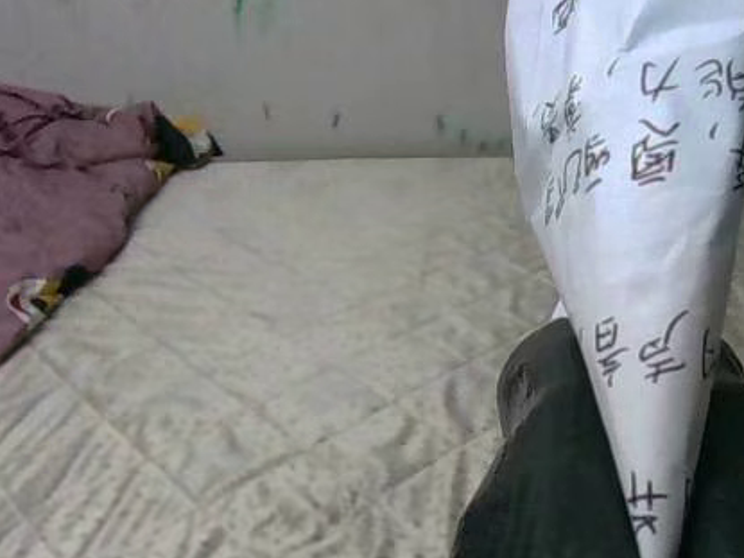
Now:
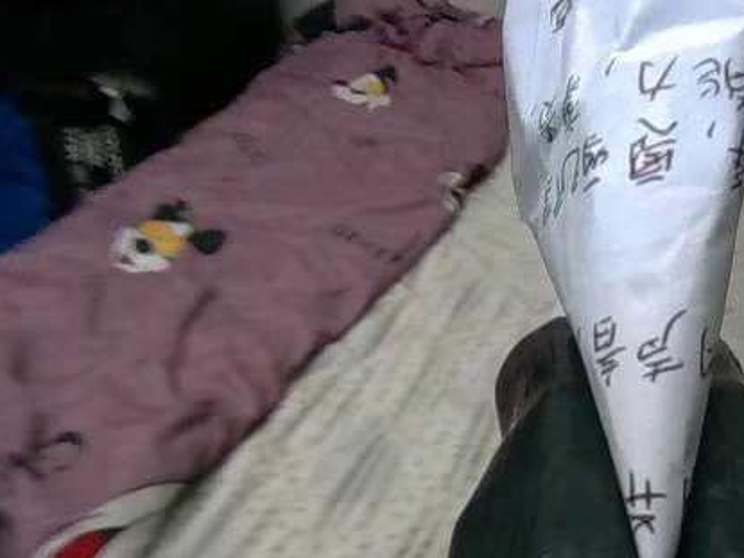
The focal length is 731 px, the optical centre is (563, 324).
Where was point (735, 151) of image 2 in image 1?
on the gripper
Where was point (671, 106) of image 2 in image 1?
moved
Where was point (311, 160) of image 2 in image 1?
out of view
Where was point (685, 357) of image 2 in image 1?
moved
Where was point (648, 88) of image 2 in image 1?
moved
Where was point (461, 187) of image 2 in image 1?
[49, 293]
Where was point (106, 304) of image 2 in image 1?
out of view
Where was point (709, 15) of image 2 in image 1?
moved
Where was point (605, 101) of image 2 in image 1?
moved
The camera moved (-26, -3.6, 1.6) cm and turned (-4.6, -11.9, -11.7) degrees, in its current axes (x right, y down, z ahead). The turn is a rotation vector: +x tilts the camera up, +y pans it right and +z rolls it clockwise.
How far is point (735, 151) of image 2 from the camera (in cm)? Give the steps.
Match in image 1: it moves with the camera, so can't triangulate
Estimated depth ≈ 6.4 cm
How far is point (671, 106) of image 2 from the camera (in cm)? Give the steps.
Match in image 1: it moved, so can't triangulate
Estimated depth ≈ 6.8 cm
